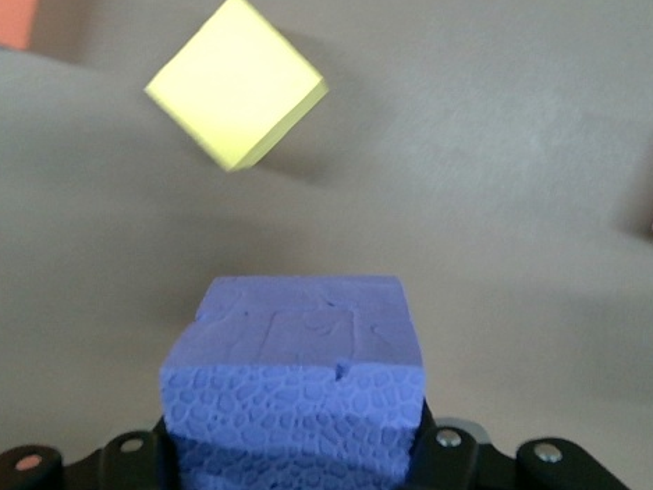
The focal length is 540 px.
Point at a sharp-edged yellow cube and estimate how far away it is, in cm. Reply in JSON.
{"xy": [235, 87], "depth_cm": 26.0}
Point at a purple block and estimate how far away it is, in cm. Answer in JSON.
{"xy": [291, 382], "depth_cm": 11.4}
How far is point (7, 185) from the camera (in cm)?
32.6
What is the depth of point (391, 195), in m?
0.321
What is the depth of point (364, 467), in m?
0.117
